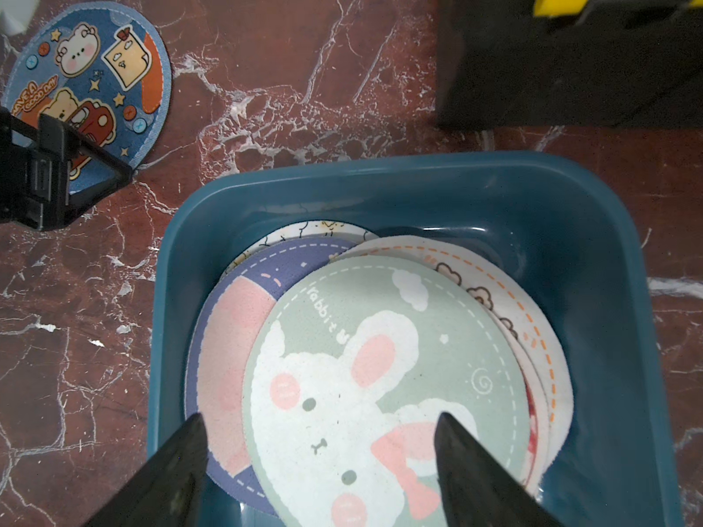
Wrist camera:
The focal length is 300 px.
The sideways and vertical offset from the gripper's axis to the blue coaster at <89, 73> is 220 millimeters left and 109 millimeters up.
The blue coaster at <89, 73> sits 359 millimeters from the gripper's fingertips.
